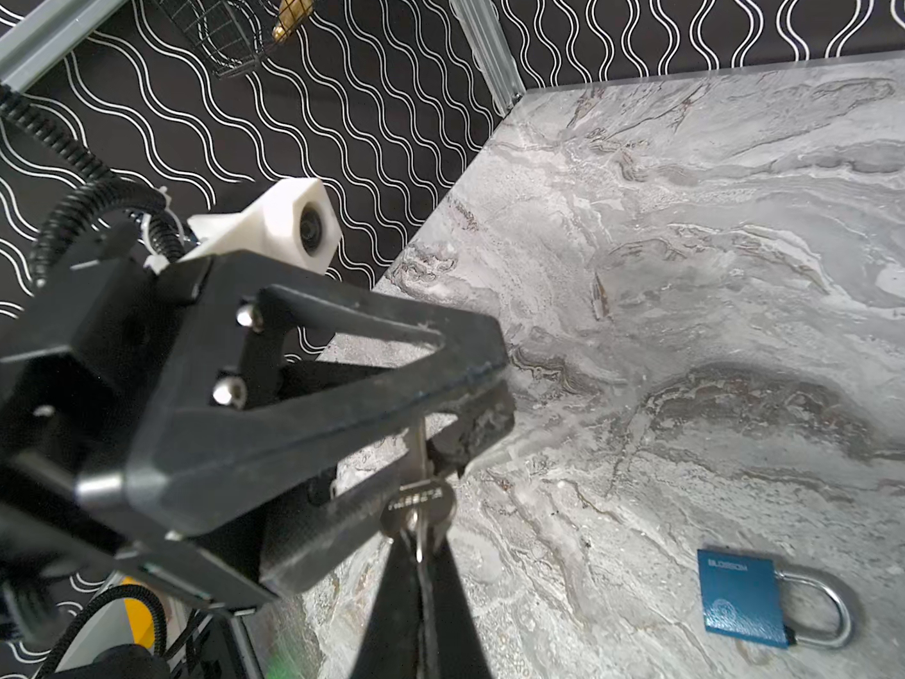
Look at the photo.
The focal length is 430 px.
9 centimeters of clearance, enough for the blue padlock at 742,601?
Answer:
Yes.
